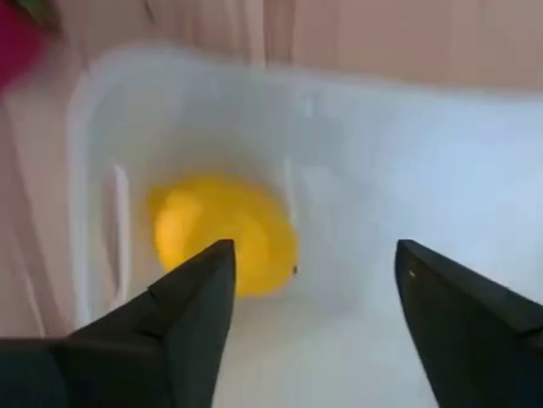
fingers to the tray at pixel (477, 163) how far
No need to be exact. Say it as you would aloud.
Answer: fourteen centimetres
